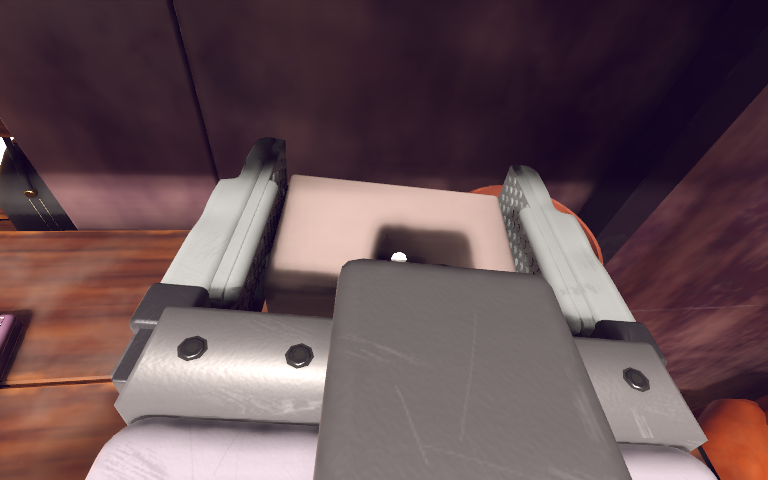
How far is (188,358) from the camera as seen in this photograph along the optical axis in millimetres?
65

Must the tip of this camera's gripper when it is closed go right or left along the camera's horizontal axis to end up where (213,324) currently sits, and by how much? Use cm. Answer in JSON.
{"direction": "left", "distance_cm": 3.5}

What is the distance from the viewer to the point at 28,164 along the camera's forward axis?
67.7cm

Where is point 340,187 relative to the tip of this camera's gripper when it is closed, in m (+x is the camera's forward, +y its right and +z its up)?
(-0.013, -0.020, -0.003)

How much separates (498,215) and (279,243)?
3.05 inches

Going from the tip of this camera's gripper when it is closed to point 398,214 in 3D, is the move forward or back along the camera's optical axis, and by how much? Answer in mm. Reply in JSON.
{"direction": "back", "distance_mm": 18}

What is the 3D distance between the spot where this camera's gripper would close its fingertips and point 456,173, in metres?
0.258

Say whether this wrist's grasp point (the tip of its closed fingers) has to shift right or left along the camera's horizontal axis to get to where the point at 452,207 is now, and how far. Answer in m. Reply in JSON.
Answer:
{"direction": "right", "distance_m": 0.020}

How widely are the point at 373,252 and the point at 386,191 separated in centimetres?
2.9

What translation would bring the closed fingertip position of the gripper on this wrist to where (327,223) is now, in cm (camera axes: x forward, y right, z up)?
(-2.5, -2.3, -1.7)

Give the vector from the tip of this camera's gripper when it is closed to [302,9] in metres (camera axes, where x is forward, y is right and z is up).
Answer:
(0.114, -0.060, 0.135)

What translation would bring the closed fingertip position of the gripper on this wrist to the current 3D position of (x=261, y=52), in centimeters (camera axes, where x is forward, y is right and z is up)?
(13.3, -9.4, 11.4)

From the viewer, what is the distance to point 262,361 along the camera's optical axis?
0.066 metres

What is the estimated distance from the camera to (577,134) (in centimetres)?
38.0

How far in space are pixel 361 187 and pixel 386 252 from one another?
31mm

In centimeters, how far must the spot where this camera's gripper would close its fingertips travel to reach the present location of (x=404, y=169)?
23.8

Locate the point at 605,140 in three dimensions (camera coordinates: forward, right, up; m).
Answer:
(0.390, 0.217, 0.097)

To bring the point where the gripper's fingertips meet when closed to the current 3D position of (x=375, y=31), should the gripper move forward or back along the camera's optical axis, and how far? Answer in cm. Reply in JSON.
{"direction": "forward", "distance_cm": 13.1}

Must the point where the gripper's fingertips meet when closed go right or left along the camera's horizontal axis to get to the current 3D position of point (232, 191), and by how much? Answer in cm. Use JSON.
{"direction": "left", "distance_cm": 4.8}

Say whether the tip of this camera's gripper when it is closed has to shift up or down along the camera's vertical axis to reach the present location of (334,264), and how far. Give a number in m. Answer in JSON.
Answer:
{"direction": "down", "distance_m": 0.030}
